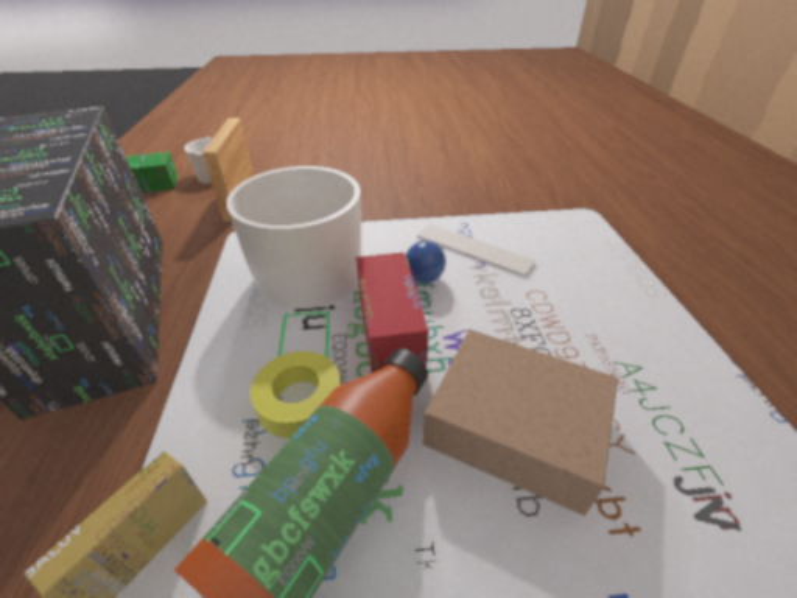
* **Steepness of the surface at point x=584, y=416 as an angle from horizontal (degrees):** 0
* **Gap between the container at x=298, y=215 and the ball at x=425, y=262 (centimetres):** 3.9
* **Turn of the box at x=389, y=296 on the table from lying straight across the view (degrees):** 80
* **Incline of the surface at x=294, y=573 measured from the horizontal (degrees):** 54
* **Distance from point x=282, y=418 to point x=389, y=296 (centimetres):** 11.3
